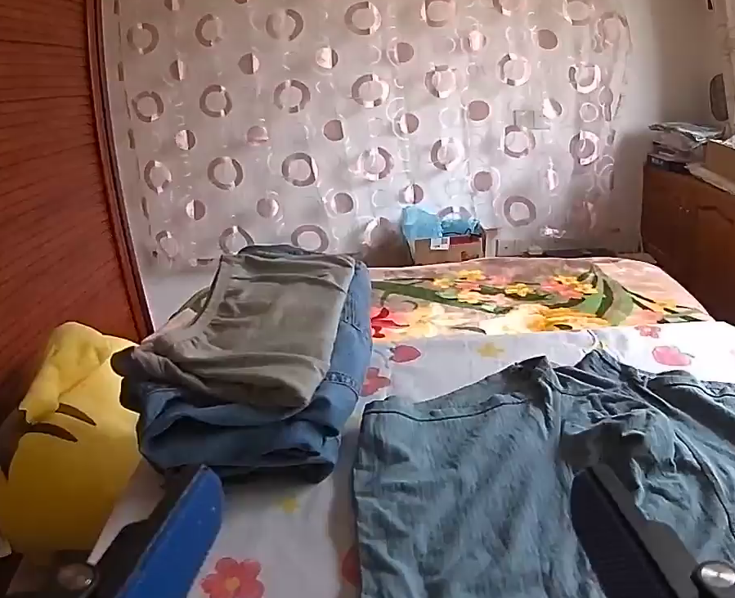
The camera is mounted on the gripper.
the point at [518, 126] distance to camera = 2.04 metres
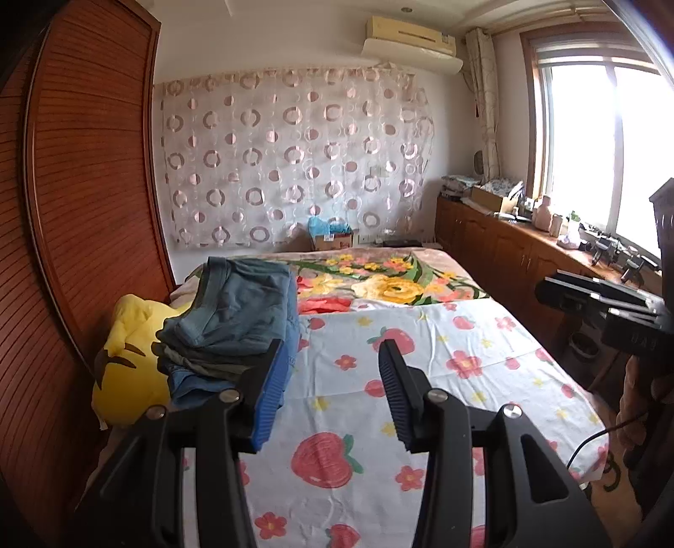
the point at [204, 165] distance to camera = 1.71 metres
